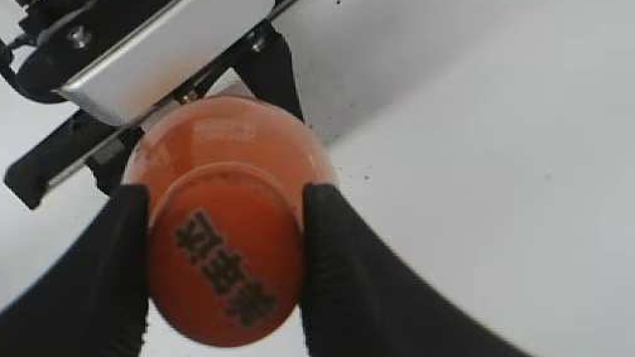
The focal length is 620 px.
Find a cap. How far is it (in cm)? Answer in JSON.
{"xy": [227, 278], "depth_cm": 10.4}
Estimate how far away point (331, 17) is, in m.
0.342
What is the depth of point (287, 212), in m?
0.107
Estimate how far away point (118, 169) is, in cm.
26.3
